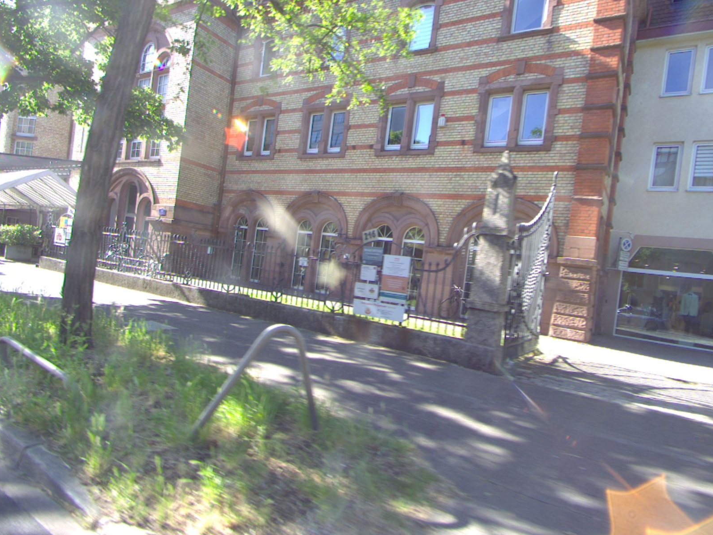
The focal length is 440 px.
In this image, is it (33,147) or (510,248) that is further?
(33,147)

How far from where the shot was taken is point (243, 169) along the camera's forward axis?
18.4 m

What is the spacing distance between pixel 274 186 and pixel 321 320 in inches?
415

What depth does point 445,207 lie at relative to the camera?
522 inches

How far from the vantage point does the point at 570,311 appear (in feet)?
35.5

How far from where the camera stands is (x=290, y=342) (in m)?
6.98

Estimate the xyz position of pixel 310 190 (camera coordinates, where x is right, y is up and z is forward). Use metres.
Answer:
(-1.66, 2.72, 16.36)

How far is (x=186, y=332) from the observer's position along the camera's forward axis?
695cm

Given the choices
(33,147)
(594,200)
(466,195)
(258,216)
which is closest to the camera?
(594,200)

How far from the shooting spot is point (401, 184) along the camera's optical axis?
14216 millimetres

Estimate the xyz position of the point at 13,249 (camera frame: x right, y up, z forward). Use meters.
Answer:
(-11.91, 0.57, 16.06)

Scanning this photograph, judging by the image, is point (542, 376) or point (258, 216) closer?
point (542, 376)

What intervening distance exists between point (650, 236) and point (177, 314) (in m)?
14.5

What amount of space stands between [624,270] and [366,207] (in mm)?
8951

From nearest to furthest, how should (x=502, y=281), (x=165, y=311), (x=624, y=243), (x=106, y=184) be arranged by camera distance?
(x=106, y=184)
(x=502, y=281)
(x=165, y=311)
(x=624, y=243)

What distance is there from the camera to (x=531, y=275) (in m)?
7.66

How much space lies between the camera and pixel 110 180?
504 centimetres

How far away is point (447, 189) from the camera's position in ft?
43.6

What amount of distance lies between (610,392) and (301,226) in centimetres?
1296

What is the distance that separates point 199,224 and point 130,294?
7.90 meters

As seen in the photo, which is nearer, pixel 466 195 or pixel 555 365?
pixel 555 365

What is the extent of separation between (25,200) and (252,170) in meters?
14.1

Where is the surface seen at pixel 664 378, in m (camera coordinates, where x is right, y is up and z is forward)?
(5.49, -1.90, 7.49)
